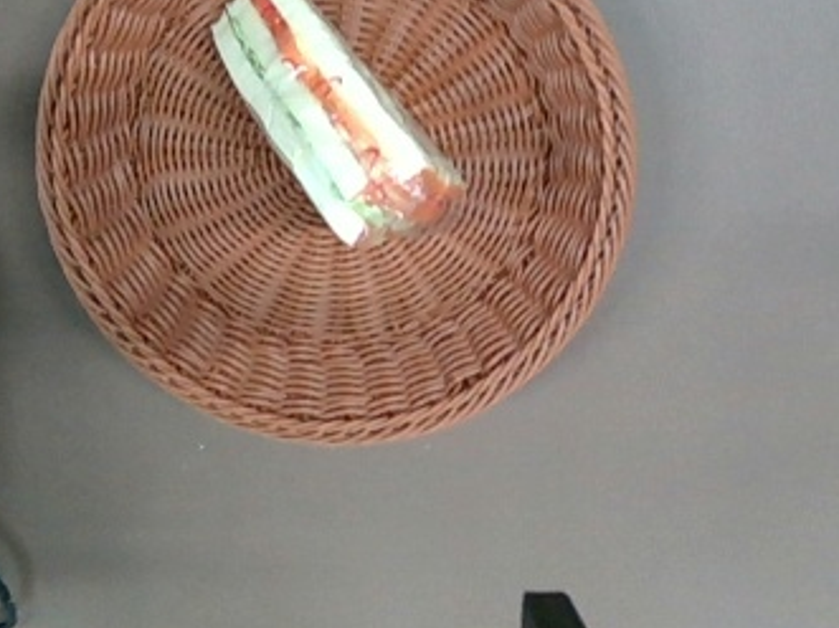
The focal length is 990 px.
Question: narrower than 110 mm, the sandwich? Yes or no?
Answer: yes

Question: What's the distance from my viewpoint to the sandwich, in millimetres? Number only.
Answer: 428

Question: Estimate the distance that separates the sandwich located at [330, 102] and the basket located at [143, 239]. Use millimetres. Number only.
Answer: 161

